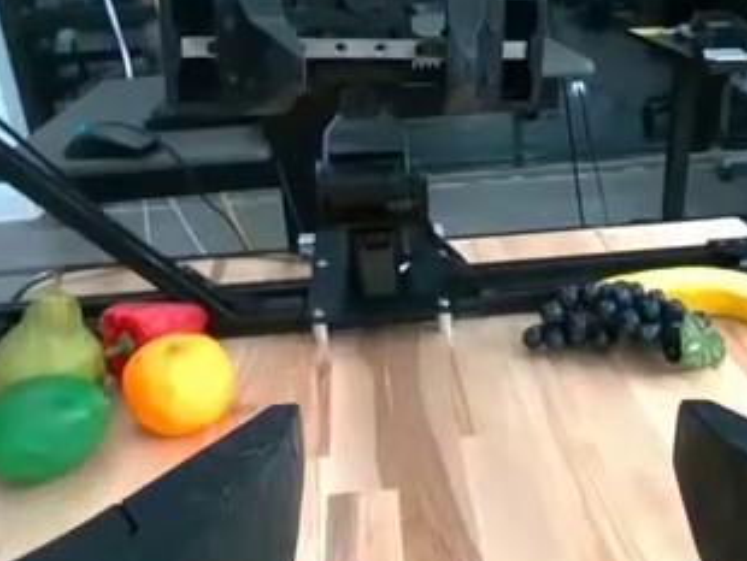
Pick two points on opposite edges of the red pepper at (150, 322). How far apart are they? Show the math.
Actual span ~ 7.0 cm
Edges: (104, 346), (188, 303)
Span in the image = sqrt((188 - 104)**2 + (346 - 303)**2) = 94 px
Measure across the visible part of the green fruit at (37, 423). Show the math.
Actual span ~ 6.5 cm
Edges: (37, 379), (37, 482)
Span in the image = 482 - 379 = 103 px
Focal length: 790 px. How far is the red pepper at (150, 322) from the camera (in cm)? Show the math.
Depth = focal length * actual span / span in the image = 790 * 7.0 / 94 = 58.8 cm
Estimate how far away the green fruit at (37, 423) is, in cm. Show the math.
Depth = focal length * actual span / span in the image = 790 * 6.5 / 103 = 49.9 cm
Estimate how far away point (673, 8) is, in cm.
344.4
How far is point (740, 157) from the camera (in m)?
3.489
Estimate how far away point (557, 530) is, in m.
0.445
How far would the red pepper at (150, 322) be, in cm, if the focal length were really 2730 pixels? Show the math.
Depth = focal length * actual span / span in the image = 2730 * 7.0 / 94 = 203.3 cm
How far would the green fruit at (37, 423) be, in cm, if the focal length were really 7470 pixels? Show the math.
Depth = focal length * actual span / span in the image = 7470 * 6.5 / 103 = 471.4 cm
